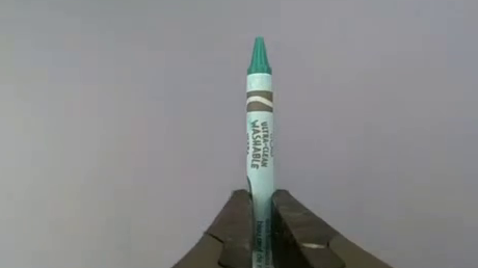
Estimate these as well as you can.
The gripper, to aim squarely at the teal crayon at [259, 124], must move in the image up.
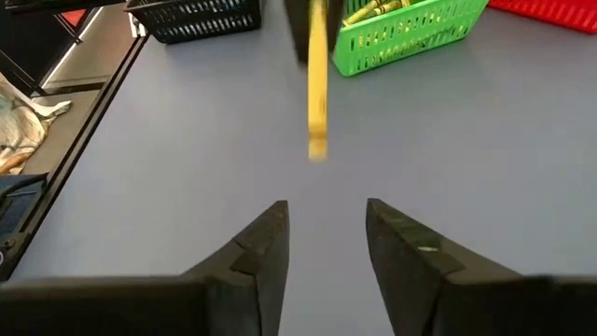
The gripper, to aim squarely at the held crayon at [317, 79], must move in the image up.
